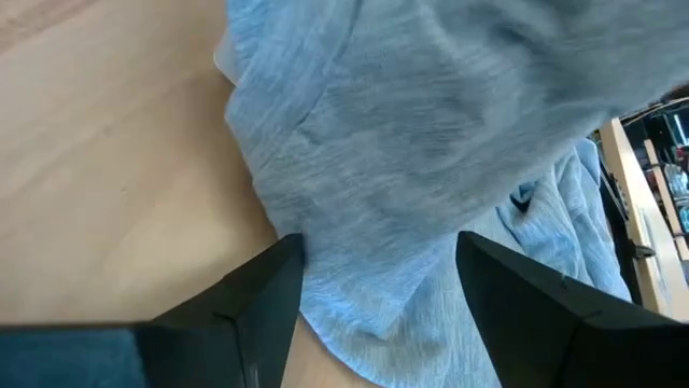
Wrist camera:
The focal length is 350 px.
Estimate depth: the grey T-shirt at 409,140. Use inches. It's 3.7 in away.
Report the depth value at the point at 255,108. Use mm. It's 104 mm away.
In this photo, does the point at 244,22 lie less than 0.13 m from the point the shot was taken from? Yes
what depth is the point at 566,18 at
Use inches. The point at 566,18 sits about 2.7 in away.
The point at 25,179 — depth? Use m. Roughly 0.078 m.
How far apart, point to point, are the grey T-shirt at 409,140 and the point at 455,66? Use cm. Roughly 2.3 cm.
